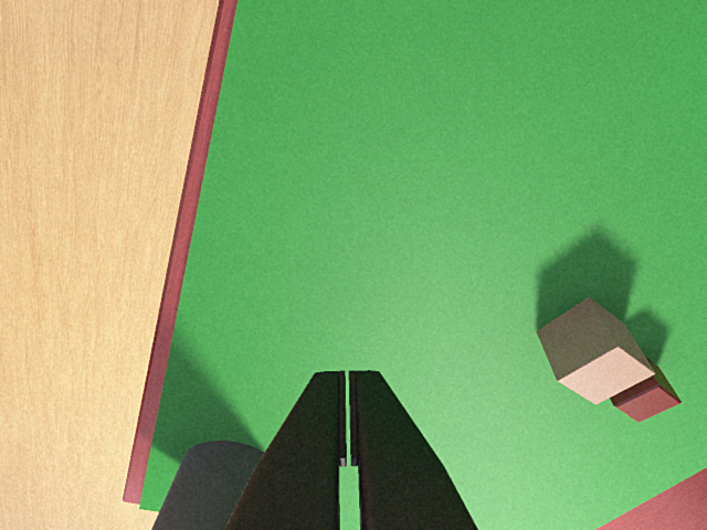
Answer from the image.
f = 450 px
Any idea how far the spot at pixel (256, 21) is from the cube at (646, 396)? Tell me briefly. Approximately 25.2 centimetres.
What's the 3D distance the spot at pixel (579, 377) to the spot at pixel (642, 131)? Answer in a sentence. The distance is about 11.2 centimetres.
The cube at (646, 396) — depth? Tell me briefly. Around 23.6 centimetres.
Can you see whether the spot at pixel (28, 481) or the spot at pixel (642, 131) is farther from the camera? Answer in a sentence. I think the spot at pixel (28, 481).
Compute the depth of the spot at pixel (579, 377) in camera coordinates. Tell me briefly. Looks like 21.4 centimetres.
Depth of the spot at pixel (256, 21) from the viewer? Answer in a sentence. I'd say 14.7 centimetres.
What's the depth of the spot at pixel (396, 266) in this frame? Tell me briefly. Around 21.2 centimetres.
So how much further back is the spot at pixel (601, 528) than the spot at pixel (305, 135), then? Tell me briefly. by 23.9 centimetres
